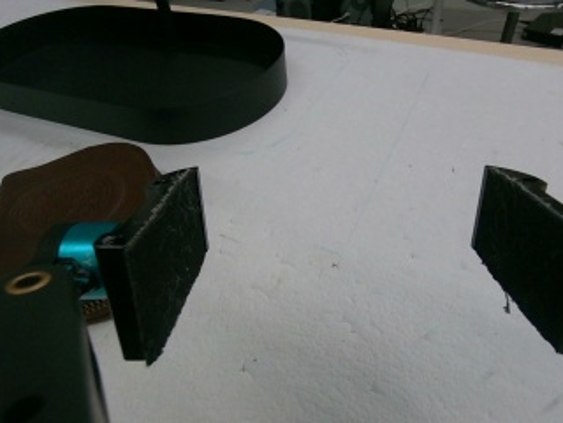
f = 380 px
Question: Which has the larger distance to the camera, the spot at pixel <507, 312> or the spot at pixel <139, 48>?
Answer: the spot at pixel <139, 48>

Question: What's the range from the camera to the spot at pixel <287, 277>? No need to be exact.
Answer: approx. 183 mm

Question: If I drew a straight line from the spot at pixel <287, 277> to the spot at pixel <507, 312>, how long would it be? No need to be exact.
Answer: approx. 97 mm

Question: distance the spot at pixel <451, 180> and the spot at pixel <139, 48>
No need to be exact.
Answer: approx. 333 mm

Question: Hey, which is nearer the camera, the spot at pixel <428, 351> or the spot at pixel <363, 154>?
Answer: the spot at pixel <428, 351>

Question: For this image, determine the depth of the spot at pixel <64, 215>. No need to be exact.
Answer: approx. 197 mm

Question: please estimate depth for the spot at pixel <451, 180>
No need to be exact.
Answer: approx. 213 mm

